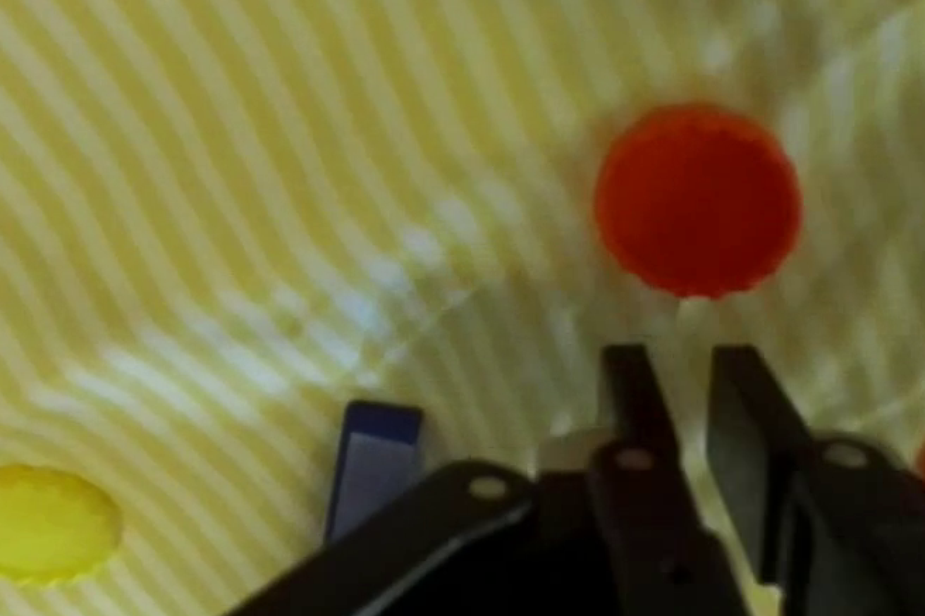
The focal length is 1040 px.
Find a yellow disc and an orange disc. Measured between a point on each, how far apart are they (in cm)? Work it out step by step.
Yellow disc: pixel (31, 522), depth ≈ 20.1 cm
Orange disc: pixel (698, 200), depth ≈ 16.1 cm
Gap in the image plane ≈ 13.5 cm
Depth gap = 20.1 − 16.1 = 4.0 cm
Distance = √(gap in the image plane² + depth gap²) = √(13.5² + 4.0²) = 14.1 cm
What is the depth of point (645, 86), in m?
0.157
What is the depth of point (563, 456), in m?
0.146
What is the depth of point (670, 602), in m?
0.093
